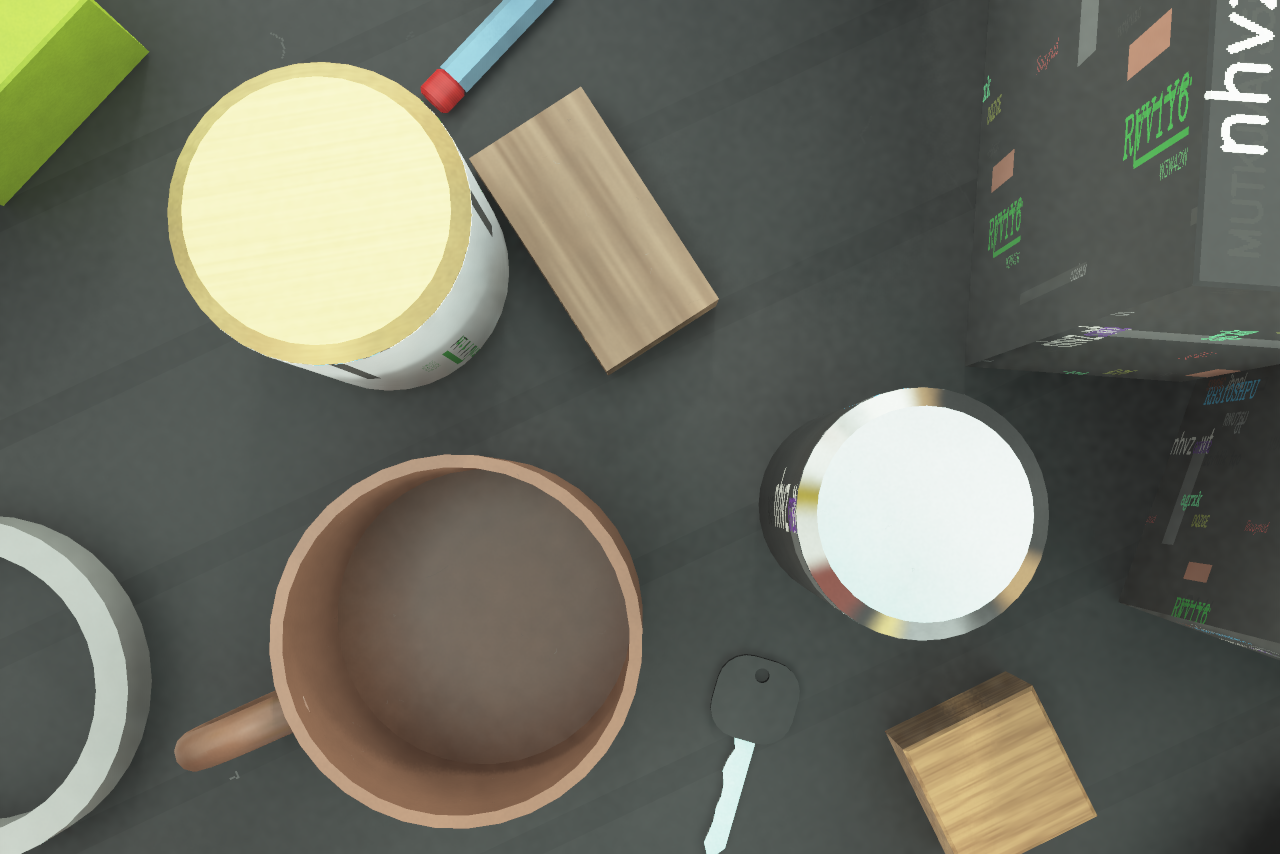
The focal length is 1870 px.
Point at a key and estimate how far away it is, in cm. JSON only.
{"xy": [749, 726], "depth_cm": 51.6}
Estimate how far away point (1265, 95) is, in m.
0.305
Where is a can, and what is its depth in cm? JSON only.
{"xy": [337, 228], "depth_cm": 40.1}
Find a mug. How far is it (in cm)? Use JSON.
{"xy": [448, 643], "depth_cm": 51.6}
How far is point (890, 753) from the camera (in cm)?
51.9
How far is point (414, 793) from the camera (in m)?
0.456
